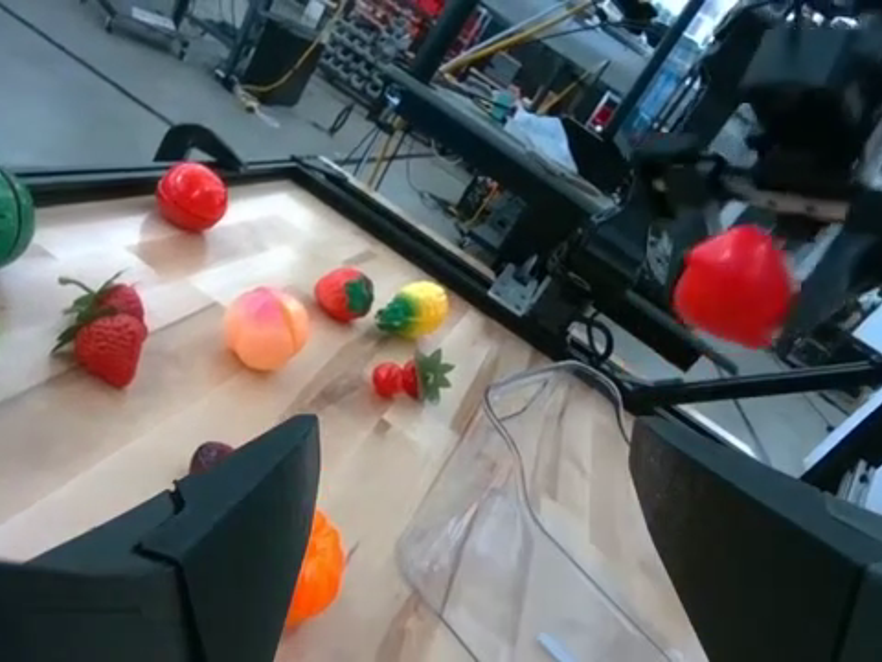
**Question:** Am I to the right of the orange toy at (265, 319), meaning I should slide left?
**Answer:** yep

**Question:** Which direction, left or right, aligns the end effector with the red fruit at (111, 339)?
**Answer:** Left, I think.

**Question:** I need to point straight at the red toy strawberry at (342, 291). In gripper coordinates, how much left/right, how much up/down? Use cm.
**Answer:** Shift 7.7 centimetres left and 7.5 centimetres down.

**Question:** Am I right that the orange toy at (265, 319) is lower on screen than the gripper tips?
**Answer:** Nope.

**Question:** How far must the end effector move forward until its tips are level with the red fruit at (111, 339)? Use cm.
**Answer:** About 18.4 centimetres.

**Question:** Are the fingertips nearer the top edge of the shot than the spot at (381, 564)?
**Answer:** Yep.

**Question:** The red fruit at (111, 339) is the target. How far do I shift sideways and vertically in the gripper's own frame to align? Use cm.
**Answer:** It's 16.9 centimetres left and 4.8 centimetres down.

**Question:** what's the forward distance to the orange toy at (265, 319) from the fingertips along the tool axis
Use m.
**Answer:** Close to 0.251 metres.

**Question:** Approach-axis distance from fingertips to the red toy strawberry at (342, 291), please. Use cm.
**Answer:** Roughly 37.1 centimetres.

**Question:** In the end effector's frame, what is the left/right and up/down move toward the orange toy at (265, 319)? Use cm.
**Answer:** It's 10.8 centimetres left and 5.9 centimetres down.

